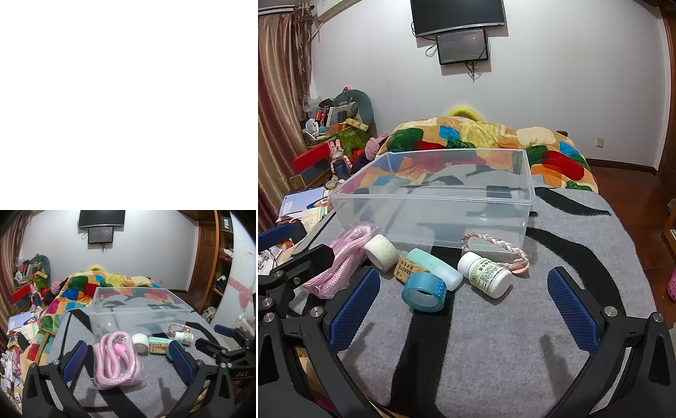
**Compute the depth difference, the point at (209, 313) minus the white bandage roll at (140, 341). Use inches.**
Around 38.2 inches.

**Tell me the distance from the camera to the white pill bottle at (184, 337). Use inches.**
Around 8.0 inches.

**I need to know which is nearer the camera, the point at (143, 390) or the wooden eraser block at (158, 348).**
The point at (143, 390).

